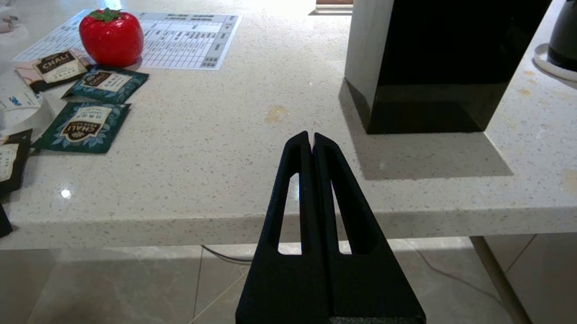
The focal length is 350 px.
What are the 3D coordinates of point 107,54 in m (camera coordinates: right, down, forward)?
(-0.243, -0.143, 0.466)

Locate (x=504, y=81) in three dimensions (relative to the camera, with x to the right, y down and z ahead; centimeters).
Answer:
(21.2, -8.0, 35.7)

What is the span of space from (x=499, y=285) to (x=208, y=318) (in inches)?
37.68

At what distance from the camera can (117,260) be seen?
1261 millimetres

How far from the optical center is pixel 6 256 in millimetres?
1043

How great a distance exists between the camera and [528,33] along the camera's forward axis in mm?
323

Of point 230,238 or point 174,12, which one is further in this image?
point 174,12

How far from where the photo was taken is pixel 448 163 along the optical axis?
36.3cm

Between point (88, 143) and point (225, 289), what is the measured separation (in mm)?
946

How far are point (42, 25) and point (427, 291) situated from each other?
1.266 m

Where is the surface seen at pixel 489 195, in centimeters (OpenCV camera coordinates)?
(18.2, 3.0, 33.1)

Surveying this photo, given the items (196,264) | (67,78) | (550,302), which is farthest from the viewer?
(196,264)

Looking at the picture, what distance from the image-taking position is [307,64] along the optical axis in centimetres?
51.8

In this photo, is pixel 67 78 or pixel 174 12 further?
pixel 174 12

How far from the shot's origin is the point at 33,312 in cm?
112.4

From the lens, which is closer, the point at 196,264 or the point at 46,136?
the point at 46,136

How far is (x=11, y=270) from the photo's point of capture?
1054mm

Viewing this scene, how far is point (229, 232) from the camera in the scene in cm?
31.1

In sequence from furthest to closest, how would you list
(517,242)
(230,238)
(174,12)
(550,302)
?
1. (517,242)
2. (550,302)
3. (174,12)
4. (230,238)

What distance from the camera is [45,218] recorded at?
0.993ft

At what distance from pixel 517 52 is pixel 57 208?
1.452 feet

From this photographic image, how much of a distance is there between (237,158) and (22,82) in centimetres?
33.5

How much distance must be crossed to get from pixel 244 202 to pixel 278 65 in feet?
0.873
